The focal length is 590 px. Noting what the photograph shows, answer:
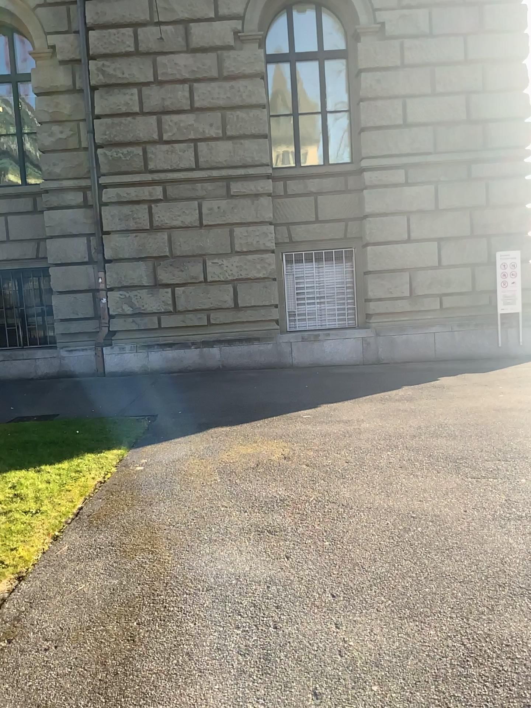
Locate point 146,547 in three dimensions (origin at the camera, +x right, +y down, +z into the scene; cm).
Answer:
(-67, 114, 333)

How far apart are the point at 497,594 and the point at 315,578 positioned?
33.1 inches

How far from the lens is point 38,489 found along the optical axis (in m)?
4.36

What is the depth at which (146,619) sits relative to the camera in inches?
103

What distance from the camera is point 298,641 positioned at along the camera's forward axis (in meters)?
2.40

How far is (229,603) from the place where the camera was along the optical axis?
2.70 metres

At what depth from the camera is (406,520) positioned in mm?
3533

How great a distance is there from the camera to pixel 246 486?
170 inches

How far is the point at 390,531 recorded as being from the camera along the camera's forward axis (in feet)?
11.1

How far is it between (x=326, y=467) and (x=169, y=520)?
1463 millimetres

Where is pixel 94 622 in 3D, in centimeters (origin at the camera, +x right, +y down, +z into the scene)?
(-76, 123, 261)

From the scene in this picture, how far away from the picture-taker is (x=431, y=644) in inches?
92.1

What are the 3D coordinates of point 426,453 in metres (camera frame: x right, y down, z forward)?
(1.33, 0.89, 4.84)

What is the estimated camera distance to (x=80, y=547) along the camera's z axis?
3363mm

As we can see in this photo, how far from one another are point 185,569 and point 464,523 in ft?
5.39
